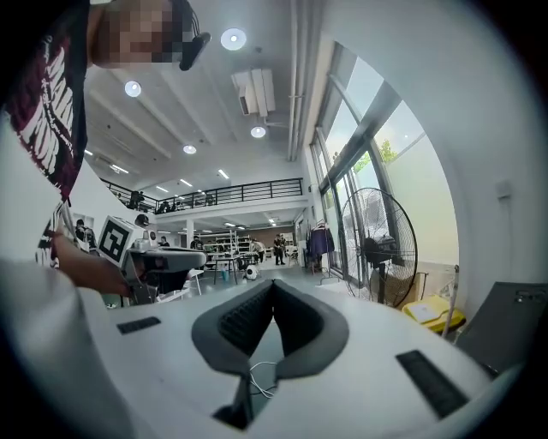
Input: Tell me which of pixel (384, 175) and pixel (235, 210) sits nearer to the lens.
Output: pixel (384, 175)
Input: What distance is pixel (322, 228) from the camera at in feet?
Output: 10.5
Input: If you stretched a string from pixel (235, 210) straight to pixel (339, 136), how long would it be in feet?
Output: 14.6
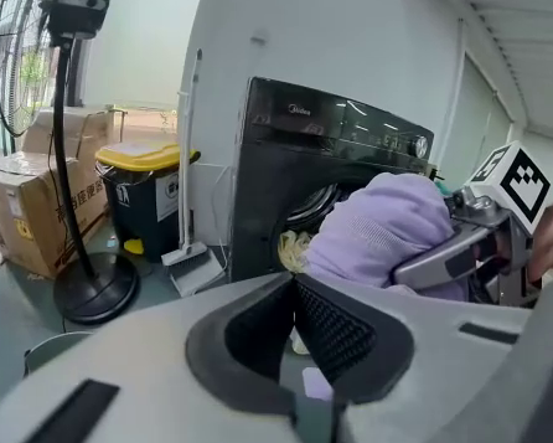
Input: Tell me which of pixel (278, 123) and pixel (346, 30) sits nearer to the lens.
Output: pixel (278, 123)
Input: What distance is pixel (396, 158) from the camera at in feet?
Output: 1.4
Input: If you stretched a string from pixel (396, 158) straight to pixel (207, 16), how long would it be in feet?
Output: 3.7
